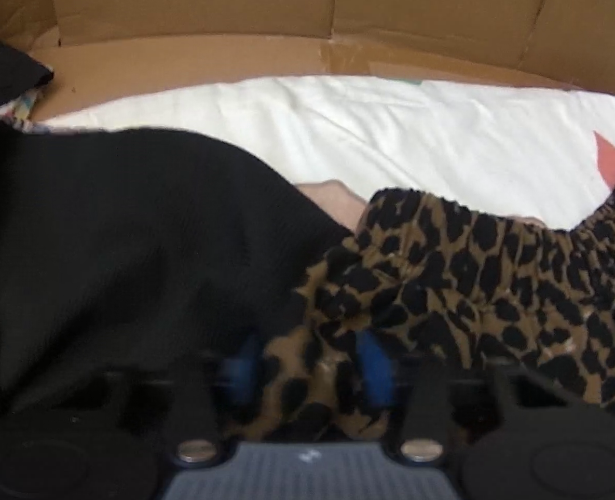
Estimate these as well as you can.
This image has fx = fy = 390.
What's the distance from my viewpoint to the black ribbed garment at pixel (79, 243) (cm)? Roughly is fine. ~16 cm.
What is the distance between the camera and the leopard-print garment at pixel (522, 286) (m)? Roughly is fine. ~0.17 m.
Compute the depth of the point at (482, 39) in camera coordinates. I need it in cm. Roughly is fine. ~32 cm.
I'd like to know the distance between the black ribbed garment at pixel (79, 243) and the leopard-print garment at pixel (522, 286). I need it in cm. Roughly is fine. ~22 cm.
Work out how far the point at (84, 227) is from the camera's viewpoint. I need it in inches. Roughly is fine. ~7 in.
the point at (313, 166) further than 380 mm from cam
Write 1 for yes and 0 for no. 0
